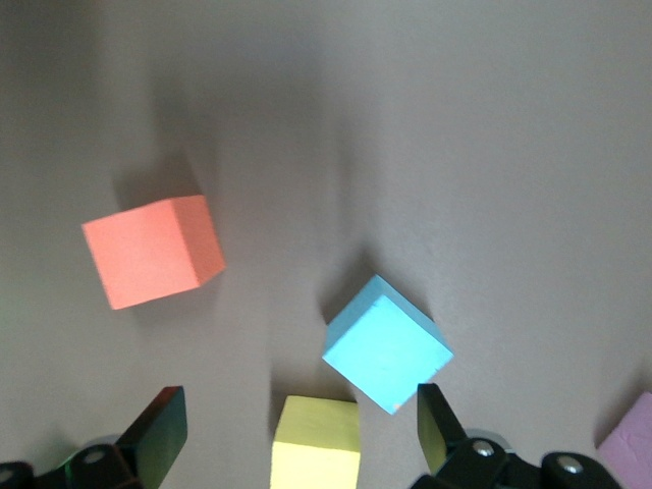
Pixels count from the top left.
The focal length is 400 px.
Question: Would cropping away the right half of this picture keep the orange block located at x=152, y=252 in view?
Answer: yes

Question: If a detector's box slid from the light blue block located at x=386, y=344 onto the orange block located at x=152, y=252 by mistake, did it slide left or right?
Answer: left

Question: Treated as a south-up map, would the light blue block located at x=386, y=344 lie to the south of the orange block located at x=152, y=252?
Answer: no

